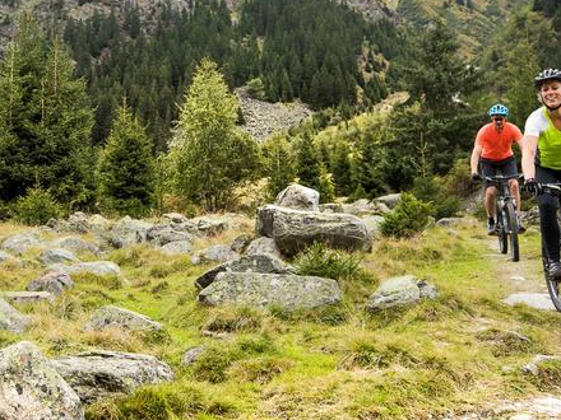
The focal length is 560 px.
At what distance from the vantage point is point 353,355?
7.86 metres

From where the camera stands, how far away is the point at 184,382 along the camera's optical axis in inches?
252

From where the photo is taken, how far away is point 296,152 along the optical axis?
4832 cm

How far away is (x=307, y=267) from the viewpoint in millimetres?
12788

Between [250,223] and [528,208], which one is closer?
[528,208]

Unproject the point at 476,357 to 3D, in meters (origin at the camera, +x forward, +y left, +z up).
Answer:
(8.24, -2.40, -1.94)

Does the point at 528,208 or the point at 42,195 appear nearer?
the point at 528,208

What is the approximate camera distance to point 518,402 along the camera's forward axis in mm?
6902

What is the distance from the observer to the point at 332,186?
39629 mm

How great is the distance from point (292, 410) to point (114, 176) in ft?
87.5

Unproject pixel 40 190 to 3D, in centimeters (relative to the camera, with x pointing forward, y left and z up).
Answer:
(2462, 1145, 90)

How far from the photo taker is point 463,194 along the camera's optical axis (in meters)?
38.9

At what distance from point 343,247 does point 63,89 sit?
1875cm

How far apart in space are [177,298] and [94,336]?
4103 millimetres

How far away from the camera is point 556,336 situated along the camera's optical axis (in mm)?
9949

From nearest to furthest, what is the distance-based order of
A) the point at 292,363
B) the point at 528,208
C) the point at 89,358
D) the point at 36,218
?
1. the point at 89,358
2. the point at 292,363
3. the point at 528,208
4. the point at 36,218

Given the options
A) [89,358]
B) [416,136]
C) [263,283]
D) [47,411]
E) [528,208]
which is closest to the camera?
[47,411]

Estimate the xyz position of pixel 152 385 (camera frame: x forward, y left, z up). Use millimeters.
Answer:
(6032, 1468, -1921)

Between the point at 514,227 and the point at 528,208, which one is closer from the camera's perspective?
the point at 514,227

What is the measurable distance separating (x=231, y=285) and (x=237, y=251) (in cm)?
519

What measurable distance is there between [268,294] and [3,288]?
5.61 m

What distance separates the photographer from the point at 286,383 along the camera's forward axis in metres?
6.70

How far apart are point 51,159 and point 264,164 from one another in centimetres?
1569
